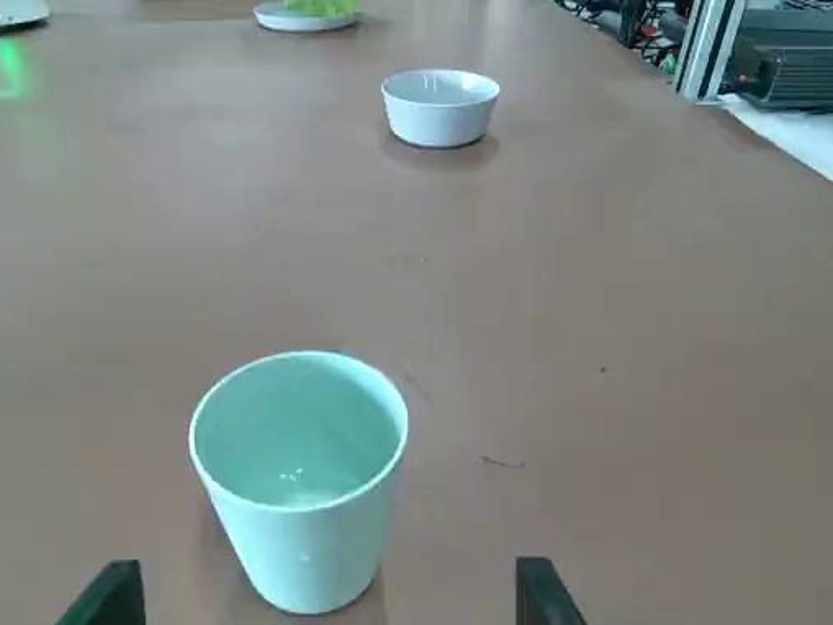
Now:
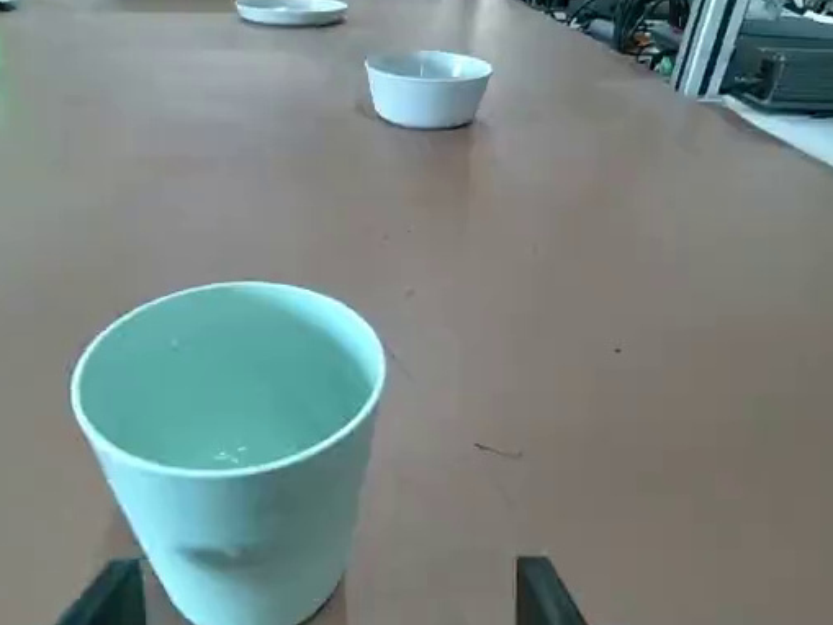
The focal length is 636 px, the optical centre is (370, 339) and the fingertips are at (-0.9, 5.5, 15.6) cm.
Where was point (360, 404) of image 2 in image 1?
[390, 455]
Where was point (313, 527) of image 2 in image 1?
[358, 540]
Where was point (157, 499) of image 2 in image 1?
[253, 524]
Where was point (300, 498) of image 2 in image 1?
[350, 524]
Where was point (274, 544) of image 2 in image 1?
[331, 552]
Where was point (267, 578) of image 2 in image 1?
[324, 573]
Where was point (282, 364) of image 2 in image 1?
[329, 410]
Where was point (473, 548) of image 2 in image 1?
[482, 546]
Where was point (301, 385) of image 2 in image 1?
[344, 425]
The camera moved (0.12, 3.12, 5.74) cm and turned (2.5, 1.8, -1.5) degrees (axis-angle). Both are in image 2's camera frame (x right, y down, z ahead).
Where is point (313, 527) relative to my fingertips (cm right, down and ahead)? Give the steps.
Same point in image 1: (358, 540)
Lens distortion: small
Without the rotation = (358, 540) rotated by (-2.5, -1.8, 1.5) degrees = (332, 571)
Disparity in y = 571 - 527 = 44 px
Pixels from centre = 571 - 339 = 232 px
Depth = (focal length * move down - pixels from centre * move ahead) / disparity = (636 * 3.12 - 232 * 5.74) / 44 = (1984.32 - 1331.68) / 44 = 652.64 / 44 = 14.8 cm
Right of the camera = (x - centre x) * depth / focal length = (313 - 370) * 14.8 / 636 = -1.3 cm
Down from the camera = (y - centre y) * depth / focal length = (527 - 339) * 14.8 / 636 = 4.4 cm
From the fingertips = (right, down, depth) - fingertips = (-1.3, 4.4, 14.8) - (-0.9, 5.5, 15.6) = (-0.4, -1.1, -0.8) cm
Between the fingers? maybe
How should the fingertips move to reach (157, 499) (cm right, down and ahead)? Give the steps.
Same point in image 1: (253, 524)
Lens distortion: small
Without the rotation = (253, 524) rotated by (-2.5, -1.8, 1.5) degrees = (225, 552)
Disparity in x = 225 - 157 = 68 px
Pixels from centre = 225 - 370 = -145 px
Depth = (focal length * move right - pixels from centre * move ahead) / disparity = (636 * 0.12 - (-145) * 5.74) / 68 = (76.32 - (-832.3)) / 68 = 908.62 / 68 = 13.4 cm
Right of the camera = (x - centre x) * depth / focal length = (157 - 370) * 13.4 / 636 = -4.5 cm
Down from the camera = (y - centre y) * depth / focal length = (499 - 339) * 13.4 / 636 = 3.4 cm
From the fingertips = (right, down, depth) - fingertips = (-4.5, 3.4, 13.4) - (-0.9, 5.5, 15.6) = (-3.6, -2.1, -2.2) cm
Between the fingers? no
